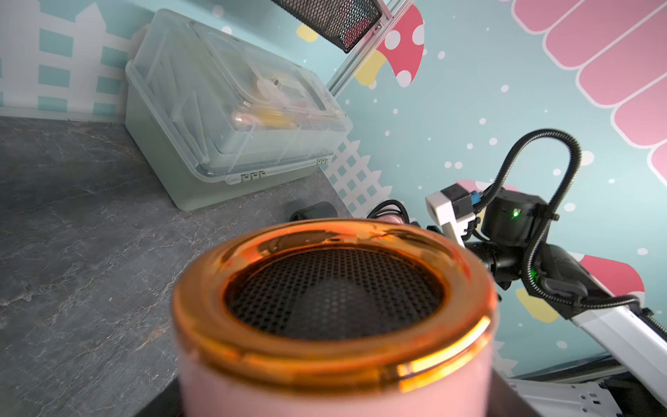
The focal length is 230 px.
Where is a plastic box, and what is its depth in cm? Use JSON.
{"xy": [235, 119], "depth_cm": 30.4}
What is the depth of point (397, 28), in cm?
67.9
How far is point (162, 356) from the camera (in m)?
0.28
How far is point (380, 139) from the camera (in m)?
0.76
